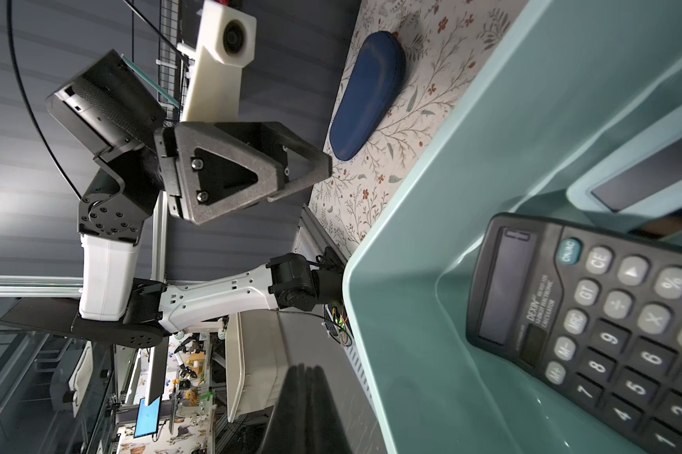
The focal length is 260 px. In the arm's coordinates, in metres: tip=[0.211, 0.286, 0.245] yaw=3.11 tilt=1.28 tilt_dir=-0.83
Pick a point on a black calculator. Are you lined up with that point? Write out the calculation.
Black calculator: at (595, 325)
Spot straight below the gripper: (597, 354)
Gap right in the image: about 0.004 m
Gap up in the image: about 0.017 m
Image right, in the arm's axes = (cos(yaw), sin(yaw)) = (cos(3.11), sin(3.11)) = (-1.000, 0.032)
Image up, in the arm's axes = (-sin(yaw), cos(yaw)) = (-0.032, -1.000)
Move = gap right * image right + gap up * image up = 0.004 * (-1.000, 0.032) + 0.017 * (-0.032, -1.000) = (-0.005, -0.017) m
Goal = tip + move = (0.211, 0.286) + (-0.005, -0.017) = (0.206, 0.269) m
Distance to move = sqrt((-0.005)^2 + (-0.017)^2) = 0.018 m
Lined up (within 0.02 m)? 0.018 < 0.02, so yes
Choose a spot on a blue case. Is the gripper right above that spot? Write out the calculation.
Blue case: at (367, 92)
Spot straight below the gripper: (597, 354)
Gap right in the image: about -0.193 m
Gap up in the image: about 0.349 m
Image right, in the arm's axes = (cos(yaw), sin(yaw)) = (cos(3.11), sin(3.11)) = (-1.000, 0.032)
Image up, in the arm's axes = (-sin(yaw), cos(yaw)) = (-0.032, -1.000)
Move = gap right * image right + gap up * image up = -0.193 * (-1.000, 0.032) + 0.349 * (-0.032, -1.000) = (0.182, -0.355) m
Goal = tip + move = (0.211, 0.286) + (0.182, -0.355) = (0.393, -0.069) m
Distance to move = sqrt(0.182^2 + (-0.355)^2) = 0.399 m
Lined up (within 0.02 m)? 0.399 >= 0.02, so no
